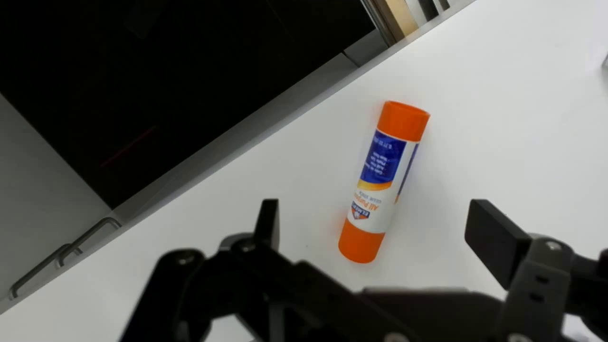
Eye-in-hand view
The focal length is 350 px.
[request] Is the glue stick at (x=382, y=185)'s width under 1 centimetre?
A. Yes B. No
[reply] B
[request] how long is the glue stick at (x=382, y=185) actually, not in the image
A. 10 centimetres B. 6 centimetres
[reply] A
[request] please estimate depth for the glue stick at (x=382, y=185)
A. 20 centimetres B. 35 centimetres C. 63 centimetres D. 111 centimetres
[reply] A
